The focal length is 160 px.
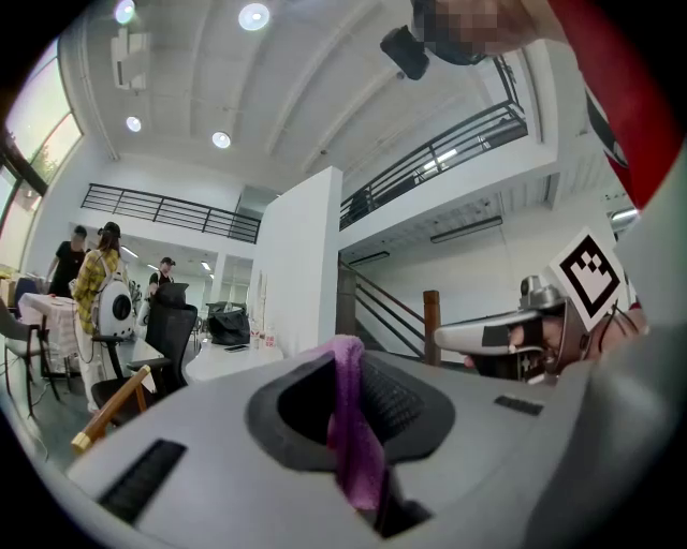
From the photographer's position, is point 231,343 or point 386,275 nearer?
point 231,343

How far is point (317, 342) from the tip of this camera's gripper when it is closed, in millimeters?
696

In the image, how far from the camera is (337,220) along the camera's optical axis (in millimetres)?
973

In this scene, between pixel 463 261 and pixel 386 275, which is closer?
pixel 463 261

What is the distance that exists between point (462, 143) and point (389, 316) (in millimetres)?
3459

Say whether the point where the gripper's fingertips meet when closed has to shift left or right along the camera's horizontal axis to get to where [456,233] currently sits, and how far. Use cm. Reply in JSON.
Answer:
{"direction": "right", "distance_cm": 190.6}

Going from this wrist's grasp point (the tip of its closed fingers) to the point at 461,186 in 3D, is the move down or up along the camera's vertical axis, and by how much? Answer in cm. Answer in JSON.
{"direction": "up", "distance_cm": 112.9}

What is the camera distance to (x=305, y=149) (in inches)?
163.01

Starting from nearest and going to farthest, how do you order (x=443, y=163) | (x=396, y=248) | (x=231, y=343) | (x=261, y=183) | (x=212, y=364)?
(x=212, y=364), (x=231, y=343), (x=443, y=163), (x=396, y=248), (x=261, y=183)

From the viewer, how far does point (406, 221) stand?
2174 millimetres

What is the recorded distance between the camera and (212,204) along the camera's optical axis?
359.1 cm

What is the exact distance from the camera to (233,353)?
2.619 ft

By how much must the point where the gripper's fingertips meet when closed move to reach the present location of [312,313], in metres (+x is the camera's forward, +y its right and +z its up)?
(0.706, -0.172, -0.151)

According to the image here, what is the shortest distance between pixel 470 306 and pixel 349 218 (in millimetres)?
3034

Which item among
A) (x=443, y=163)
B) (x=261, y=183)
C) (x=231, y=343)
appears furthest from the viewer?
(x=261, y=183)

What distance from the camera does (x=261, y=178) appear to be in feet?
14.554

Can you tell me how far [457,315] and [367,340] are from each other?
1633 mm

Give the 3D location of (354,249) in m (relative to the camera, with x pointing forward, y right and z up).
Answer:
(3.111, 0.199, 0.488)

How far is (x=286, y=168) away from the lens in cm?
487.0

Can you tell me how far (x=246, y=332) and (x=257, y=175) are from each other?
5283 millimetres

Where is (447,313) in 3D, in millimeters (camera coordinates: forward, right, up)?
(2568, 1827, -703)

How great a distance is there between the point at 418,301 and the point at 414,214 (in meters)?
1.764

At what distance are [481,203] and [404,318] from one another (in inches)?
96.23

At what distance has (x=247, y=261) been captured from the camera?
3.941 m

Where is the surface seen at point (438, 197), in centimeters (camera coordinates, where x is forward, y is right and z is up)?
(181.0, 121.4, 99.3)

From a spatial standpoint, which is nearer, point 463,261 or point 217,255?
point 463,261

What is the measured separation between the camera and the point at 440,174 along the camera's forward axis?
1840 mm
